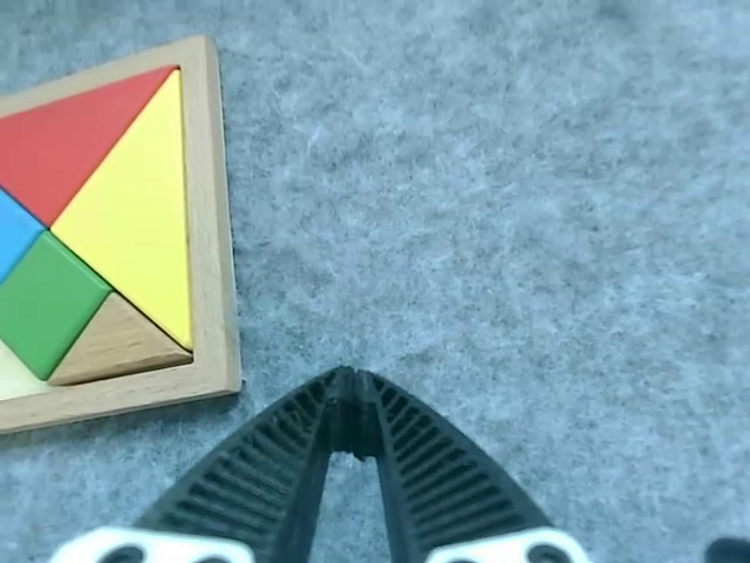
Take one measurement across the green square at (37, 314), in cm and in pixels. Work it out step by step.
True span ≈ 3.4 cm
Edges: (11, 348), (80, 261)
Span in pixels = sqrt((80 - 11)^2 + (348 - 261)^2) = 111 px
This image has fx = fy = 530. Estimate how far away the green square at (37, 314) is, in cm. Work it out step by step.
Depth = focal length * true span / span in pixels = 530 * 3.4 / 111 = 16.2 cm
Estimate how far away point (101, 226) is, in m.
0.168
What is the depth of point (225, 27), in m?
0.187
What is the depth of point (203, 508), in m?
0.081
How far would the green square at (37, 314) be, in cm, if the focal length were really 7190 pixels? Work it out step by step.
Depth = focal length * true span / span in pixels = 7190 * 3.4 / 111 = 220.2 cm
